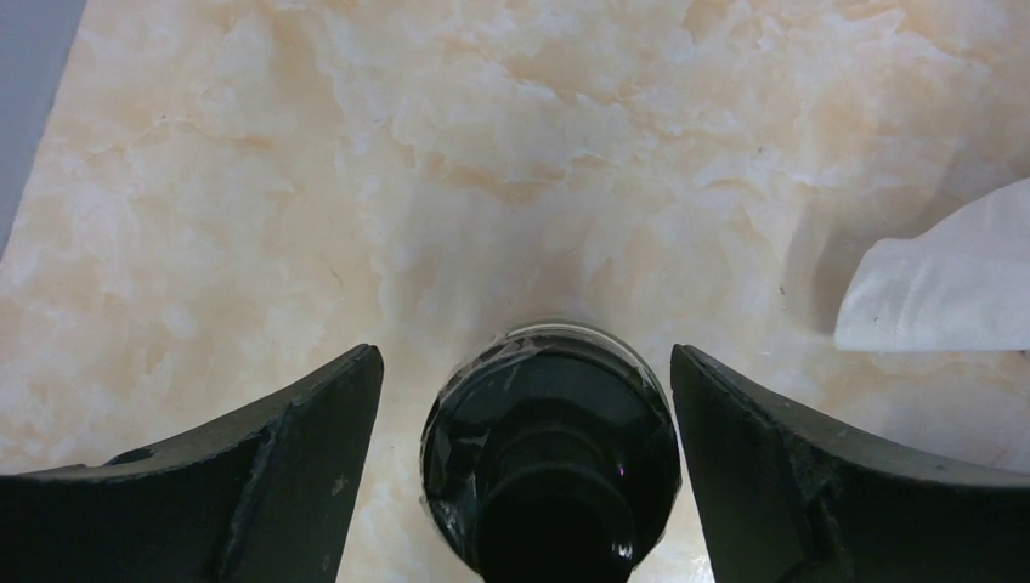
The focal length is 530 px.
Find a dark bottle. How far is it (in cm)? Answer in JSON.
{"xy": [552, 452], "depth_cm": 8.7}
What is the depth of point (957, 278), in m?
0.16
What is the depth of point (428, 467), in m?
0.11
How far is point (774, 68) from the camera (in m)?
0.21
